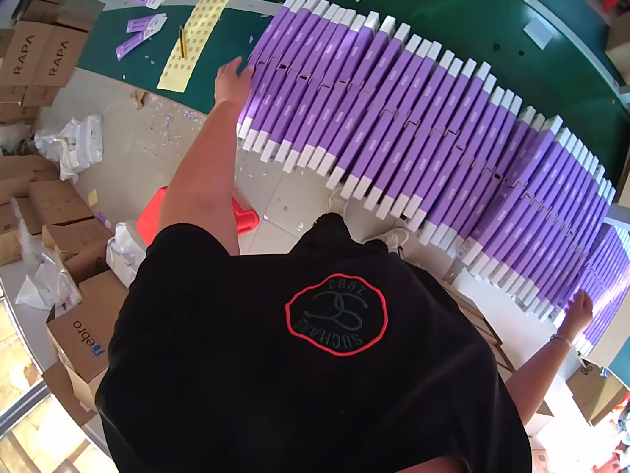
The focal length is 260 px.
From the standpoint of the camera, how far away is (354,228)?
4.166 ft

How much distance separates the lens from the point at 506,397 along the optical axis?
8.28 inches

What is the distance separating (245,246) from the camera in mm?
1405

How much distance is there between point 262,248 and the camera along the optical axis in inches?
54.80

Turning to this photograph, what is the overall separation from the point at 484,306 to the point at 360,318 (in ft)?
4.79

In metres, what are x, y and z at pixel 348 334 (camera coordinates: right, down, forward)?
(0.024, 0.071, 0.180)

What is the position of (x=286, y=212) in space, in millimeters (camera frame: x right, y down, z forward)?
(-149, -126, 1348)

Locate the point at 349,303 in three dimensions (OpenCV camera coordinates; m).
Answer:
(0.027, 0.054, 0.207)

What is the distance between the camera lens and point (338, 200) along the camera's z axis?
48.41 inches

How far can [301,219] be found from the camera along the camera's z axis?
133.3cm

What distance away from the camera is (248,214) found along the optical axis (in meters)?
1.35

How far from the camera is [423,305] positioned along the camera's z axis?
22.1cm

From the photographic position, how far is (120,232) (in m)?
1.42
